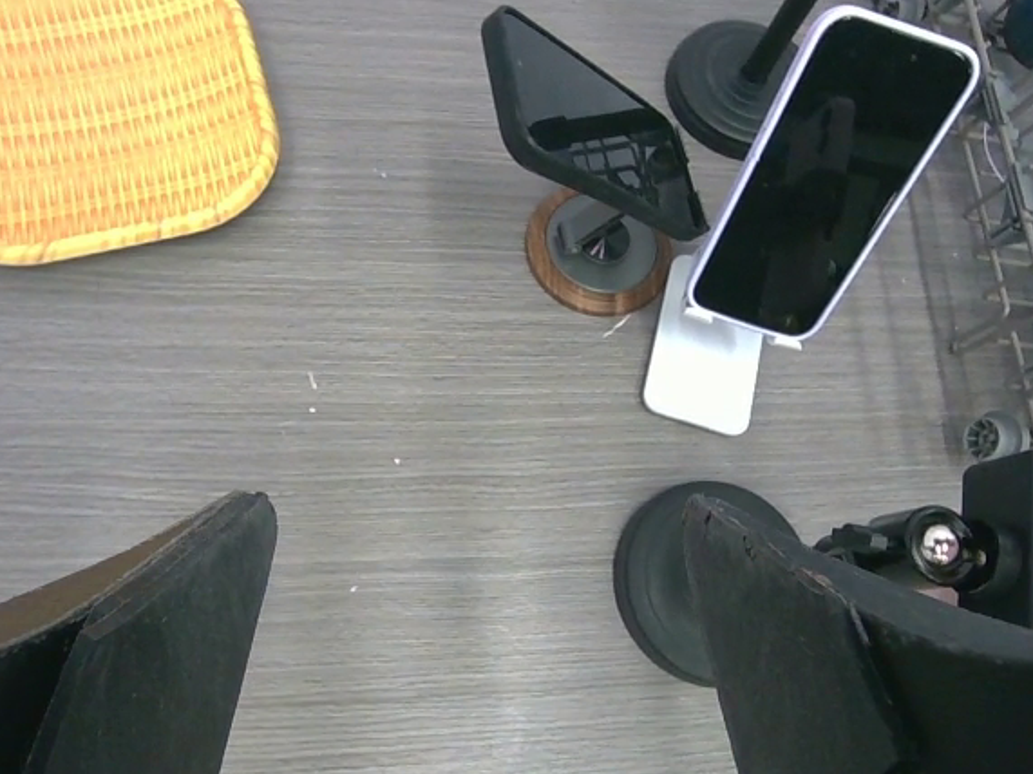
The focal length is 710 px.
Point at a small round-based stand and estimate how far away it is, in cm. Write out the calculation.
Location: (597, 261)
Edges: (529, 227), (660, 292)
Span in the image = sqrt((660 - 529)**2 + (292 - 227)**2) = 146 px
Real span ~ 9.1 cm
Distance = focal length * real span / span in the image = 710 * 9.1 / 146 = 44.3 cm
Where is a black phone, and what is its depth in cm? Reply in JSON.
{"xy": [574, 125], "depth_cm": 30.8}
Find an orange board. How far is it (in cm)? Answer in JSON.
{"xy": [96, 120], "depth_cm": 42.4}
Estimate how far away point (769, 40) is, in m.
0.454
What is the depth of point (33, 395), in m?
0.379
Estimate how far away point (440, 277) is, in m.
0.430
